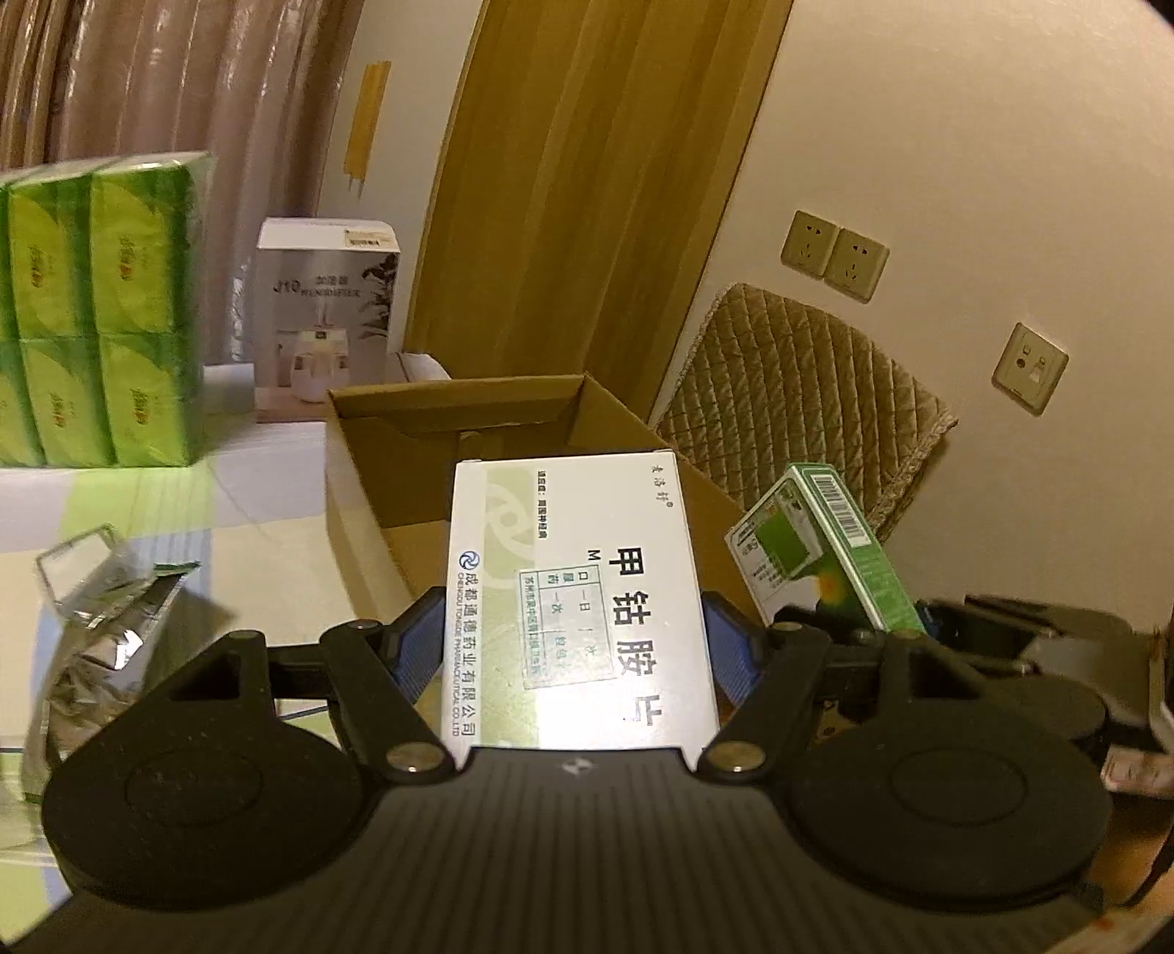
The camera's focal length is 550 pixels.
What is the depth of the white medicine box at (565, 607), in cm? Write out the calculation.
True size: about 6.6 cm
Opposite edges: (447, 607), (701, 607)
Size in the image = 701 - 447 = 254 px
Distance = focal length * true size / size in the image = 550 * 6.6 / 254 = 14.3 cm
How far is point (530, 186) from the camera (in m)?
0.633
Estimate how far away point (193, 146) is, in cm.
87.2
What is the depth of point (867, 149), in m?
0.618
